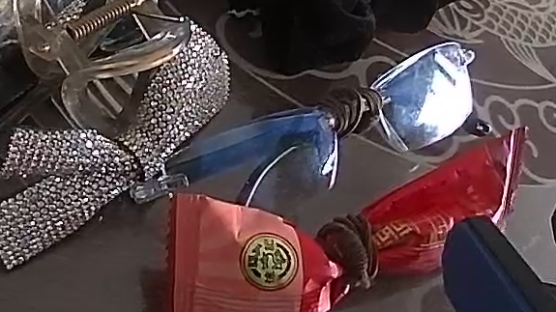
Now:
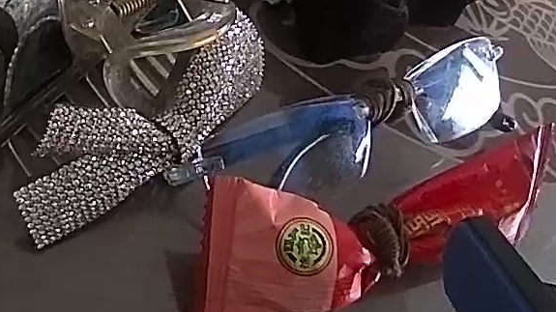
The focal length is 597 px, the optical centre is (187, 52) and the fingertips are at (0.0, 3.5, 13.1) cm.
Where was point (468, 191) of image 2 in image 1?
[439, 198]
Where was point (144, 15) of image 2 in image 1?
[106, 35]
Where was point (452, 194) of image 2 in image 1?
[422, 202]
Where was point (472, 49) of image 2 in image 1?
[443, 54]
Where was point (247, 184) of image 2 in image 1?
[209, 202]
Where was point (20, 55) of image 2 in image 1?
out of view
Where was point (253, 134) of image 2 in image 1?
[218, 150]
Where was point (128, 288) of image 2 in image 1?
[97, 305]
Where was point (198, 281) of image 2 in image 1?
[166, 298]
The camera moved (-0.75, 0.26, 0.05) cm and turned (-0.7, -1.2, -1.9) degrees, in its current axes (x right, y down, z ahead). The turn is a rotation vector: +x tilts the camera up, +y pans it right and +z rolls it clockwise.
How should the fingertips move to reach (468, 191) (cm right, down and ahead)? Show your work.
Match in image 1: (439, 198)
Lens distortion: too large to triangulate
Depth ≈ 16.0 cm
Right of the camera ≈ 8.3 cm
Down from the camera ≈ 4.1 cm
From the fingertips = (right, down, depth) − fingertips = (8.3, 4.1, 16.0) − (0.0, 3.5, 13.1) = (8.3, 0.6, 2.9) cm
Is that point where the fingertips would close? no
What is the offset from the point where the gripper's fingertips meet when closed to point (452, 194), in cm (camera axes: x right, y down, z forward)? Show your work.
Match in image 1: (422, 202)
Lens distortion: too large to triangulate
Depth ≈ 15.9 cm
Right of the camera ≈ 7.7 cm
Down from the camera ≈ 4.2 cm
From the fingertips = (right, down, depth) − fingertips = (7.7, 4.2, 15.9) − (0.0, 3.5, 13.1) = (7.7, 0.7, 2.8) cm
Is that point where the fingertips would close? no
